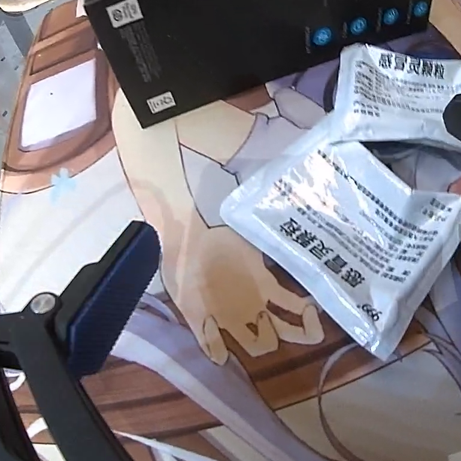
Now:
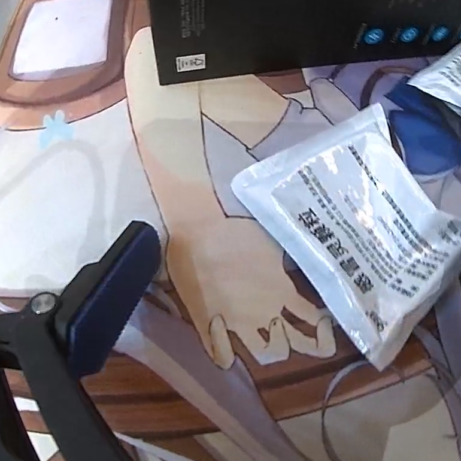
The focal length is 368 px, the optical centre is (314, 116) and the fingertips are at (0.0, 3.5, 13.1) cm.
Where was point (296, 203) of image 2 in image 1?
[276, 216]
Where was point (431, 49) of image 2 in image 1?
[387, 34]
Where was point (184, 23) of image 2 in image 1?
[142, 69]
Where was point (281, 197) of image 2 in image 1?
[262, 214]
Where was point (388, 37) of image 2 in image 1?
[337, 34]
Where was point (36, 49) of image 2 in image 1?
[37, 122]
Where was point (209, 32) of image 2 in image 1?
[166, 72]
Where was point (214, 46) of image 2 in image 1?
[176, 84]
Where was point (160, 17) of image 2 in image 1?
[122, 70]
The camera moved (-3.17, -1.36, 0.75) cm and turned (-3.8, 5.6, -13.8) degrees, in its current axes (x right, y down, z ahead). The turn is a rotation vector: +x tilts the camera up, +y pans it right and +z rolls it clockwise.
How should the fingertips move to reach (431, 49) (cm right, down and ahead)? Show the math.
Same point in image 1: (387, 34)
Lens distortion: small
Corrected for the turn = (387, 34) rotated by (3.8, -5.6, 13.8) degrees = (372, 25)
Parallax in x = 372 - 431 = -59 px
Pixels from centre = 372 - 314 = 58 px
Depth = (focal length * move right - pixels from centre * move ahead) / parallax = (368 * (-3.17) - 58 * 0.75) / (-59) = (-1166.56 - 43.5) / (-59) = -1210.06 / (-59) = 20.5 cm
Right of the camera ≈ 6.8 cm
Down from the camera ≈ -3.9 cm
From the fingertips = (right, down, depth) - fingertips = (6.8, -3.9, 20.5) - (0.0, 3.5, 13.1) = (6.8, -7.4, 7.4) cm
Is that point where the fingertips would close? no
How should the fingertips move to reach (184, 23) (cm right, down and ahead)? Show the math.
Same point in image 1: (142, 69)
Lens distortion: too large to triangulate
Depth ≈ 13.1 cm
Right of the camera ≈ -5.0 cm
Down from the camera ≈ -3.5 cm
From the fingertips = (right, down, depth) - fingertips = (-5.0, -3.5, 13.1) - (0.0, 3.5, 13.1) = (-5.0, -7.0, 0.0) cm
Is that point where the fingertips would close? no
